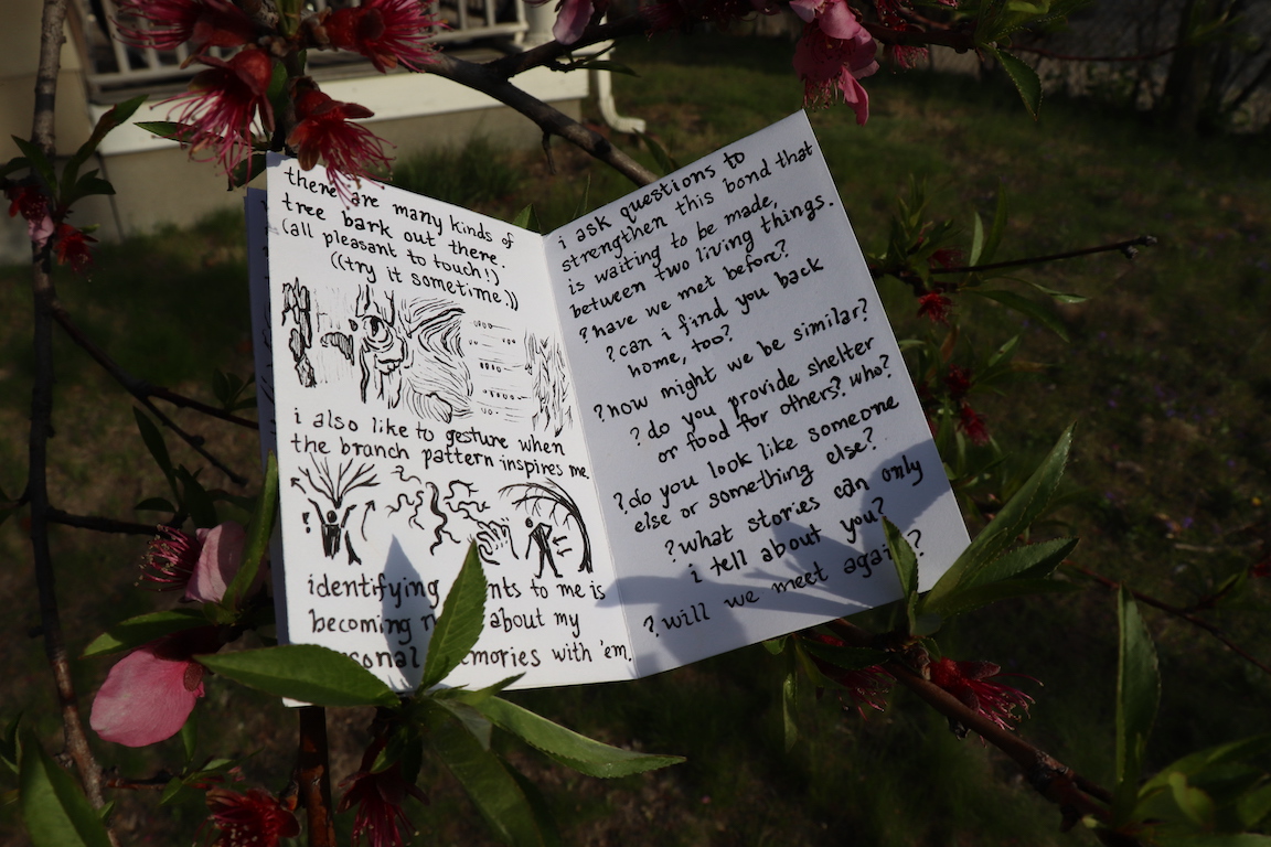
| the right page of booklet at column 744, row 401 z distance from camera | 22.0 cm |
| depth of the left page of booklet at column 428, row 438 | 20.5 cm |
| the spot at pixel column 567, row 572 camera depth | 20.9 cm |
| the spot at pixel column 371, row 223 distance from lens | 21.9 cm |
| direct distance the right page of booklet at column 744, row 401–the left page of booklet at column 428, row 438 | 7.3 cm |
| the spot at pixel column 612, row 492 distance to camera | 22.3 cm |
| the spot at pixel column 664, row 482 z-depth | 21.9 cm |
